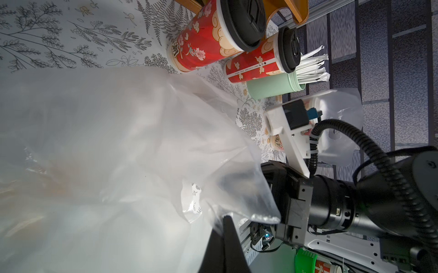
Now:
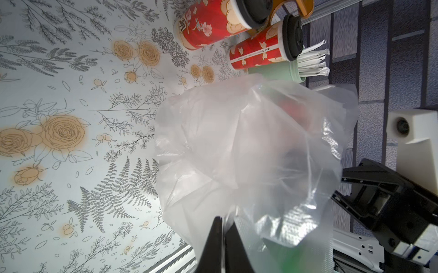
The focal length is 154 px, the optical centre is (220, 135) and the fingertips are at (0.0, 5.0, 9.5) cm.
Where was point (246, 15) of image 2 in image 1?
[239, 40]
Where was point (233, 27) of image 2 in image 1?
[226, 52]
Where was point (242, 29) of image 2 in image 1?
[236, 52]
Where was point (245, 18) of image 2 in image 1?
[238, 43]
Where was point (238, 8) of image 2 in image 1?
[230, 34]
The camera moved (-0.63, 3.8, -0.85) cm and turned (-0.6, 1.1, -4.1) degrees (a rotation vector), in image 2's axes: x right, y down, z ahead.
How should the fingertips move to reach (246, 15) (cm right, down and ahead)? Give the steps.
Match in image 1: (239, 40)
Lens distortion: small, but non-square pixels can throw off triangulation
Estimated depth ≈ 21.3 cm
Right of the camera ≈ 3.6 cm
Down from the camera ≈ -15.7 cm
Offset = (right, down, depth) − fingertips = (3.6, -15.7, 21.3) − (0.0, 5.0, 9.5) = (3.6, -20.7, 11.8) cm
Is that point where the fingertips would close? no
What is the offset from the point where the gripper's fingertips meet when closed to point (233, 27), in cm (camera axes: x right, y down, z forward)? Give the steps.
Match in image 1: (226, 52)
Lens distortion: small, but non-square pixels can throw off triangulation
Estimated depth ≈ 24.3 cm
Right of the camera ≈ 1.9 cm
Down from the camera ≈ -16.0 cm
Offset = (right, down, depth) − fingertips = (1.9, -16.0, 24.3) − (0.0, 5.0, 9.5) = (1.9, -21.0, 14.8) cm
Is that point where the fingertips would close? no
